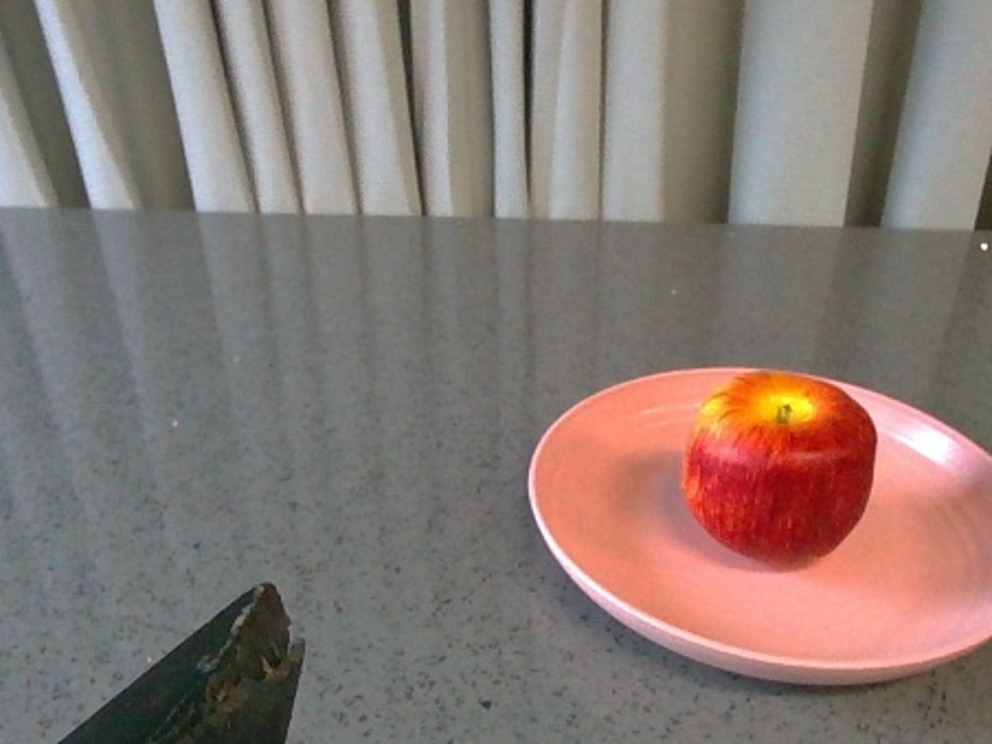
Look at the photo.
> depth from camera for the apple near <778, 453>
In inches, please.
11.9 in
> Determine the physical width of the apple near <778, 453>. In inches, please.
2.6 in
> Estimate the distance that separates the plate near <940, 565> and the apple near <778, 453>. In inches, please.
3.5 in
